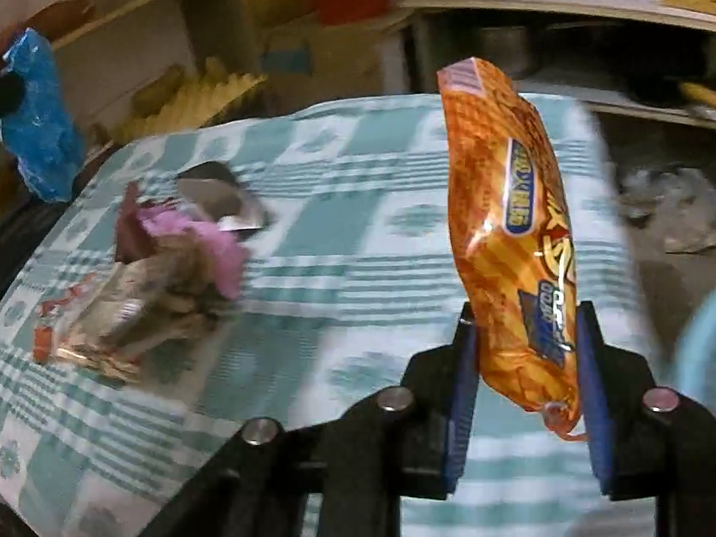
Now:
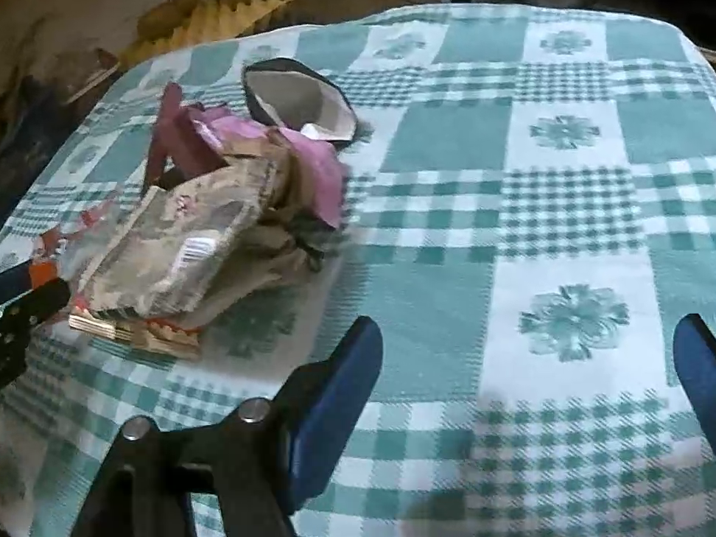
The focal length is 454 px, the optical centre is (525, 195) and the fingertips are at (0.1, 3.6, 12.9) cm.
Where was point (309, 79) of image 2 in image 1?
[221, 185]
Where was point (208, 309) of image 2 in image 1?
[134, 350]
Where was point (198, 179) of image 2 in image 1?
[139, 261]
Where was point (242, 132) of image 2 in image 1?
[176, 224]
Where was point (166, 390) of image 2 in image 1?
[117, 403]
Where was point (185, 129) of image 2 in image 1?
[133, 224]
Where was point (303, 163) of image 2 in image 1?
[207, 253]
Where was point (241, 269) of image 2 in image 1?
[160, 325]
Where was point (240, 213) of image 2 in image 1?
[154, 290]
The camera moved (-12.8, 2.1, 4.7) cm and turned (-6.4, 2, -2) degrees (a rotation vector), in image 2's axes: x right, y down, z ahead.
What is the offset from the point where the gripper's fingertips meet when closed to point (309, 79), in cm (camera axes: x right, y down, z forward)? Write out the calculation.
Match in image 1: (221, 185)
Lens distortion: too large to triangulate
Depth by eye ≈ 26.1 cm
Right of the camera ≈ -13.9 cm
Down from the camera ≈ -7.4 cm
From the fingertips = (right, down, depth) - fingertips = (-13.9, -7.4, 26.1) - (0.1, 3.6, 12.9) = (-14.0, -11.0, 13.2) cm
Between the fingers? no
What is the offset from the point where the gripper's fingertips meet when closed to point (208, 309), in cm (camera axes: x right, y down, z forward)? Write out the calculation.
Match in image 1: (134, 350)
Lens distortion: too large to triangulate
Depth by eye ≈ 14.9 cm
Right of the camera ≈ -13.1 cm
Down from the camera ≈ 4.7 cm
From the fingertips = (right, down, depth) - fingertips = (-13.1, 4.7, 14.9) - (0.1, 3.6, 12.9) = (-13.2, 1.1, 2.0) cm
Between the fingers? no
